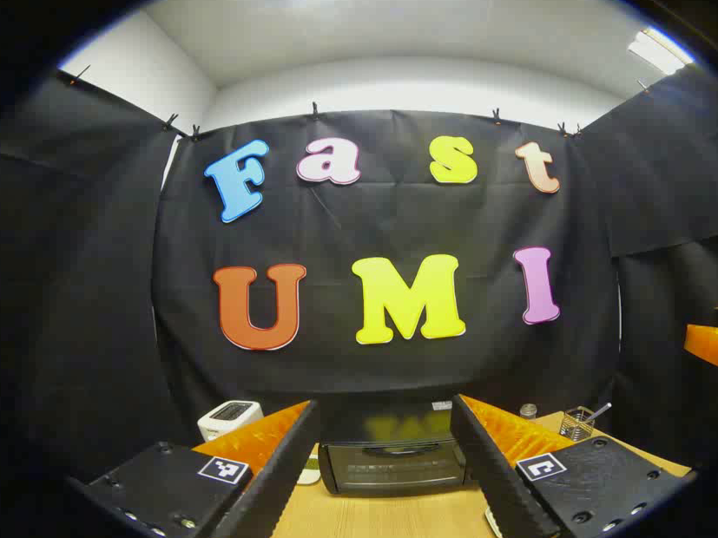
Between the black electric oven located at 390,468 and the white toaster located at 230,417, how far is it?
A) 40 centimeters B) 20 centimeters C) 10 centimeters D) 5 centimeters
A
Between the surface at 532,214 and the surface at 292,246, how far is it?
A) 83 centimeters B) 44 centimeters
A
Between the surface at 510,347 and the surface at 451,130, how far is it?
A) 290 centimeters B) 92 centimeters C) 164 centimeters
B
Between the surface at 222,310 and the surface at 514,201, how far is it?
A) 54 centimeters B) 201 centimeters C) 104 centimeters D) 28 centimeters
C
